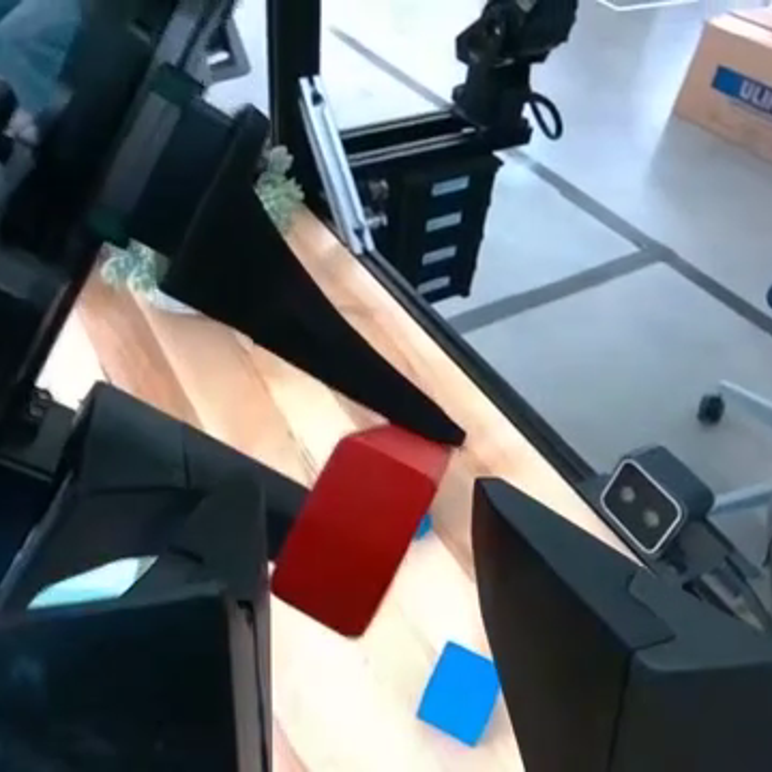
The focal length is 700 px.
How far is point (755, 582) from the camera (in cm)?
36.5
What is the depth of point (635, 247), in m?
2.284
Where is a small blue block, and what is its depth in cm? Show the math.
Pixel: (462, 691)
Opposite edges: (445, 731), (479, 655)
Apparent span = sqrt((479 - 445)^2 + (731 - 655)^2) = 83 px
Real span ≈ 3.9 cm
Distance = focal length * real span / apparent span = 700 * 3.9 / 83 = 32.9 cm
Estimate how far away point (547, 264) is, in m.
2.180
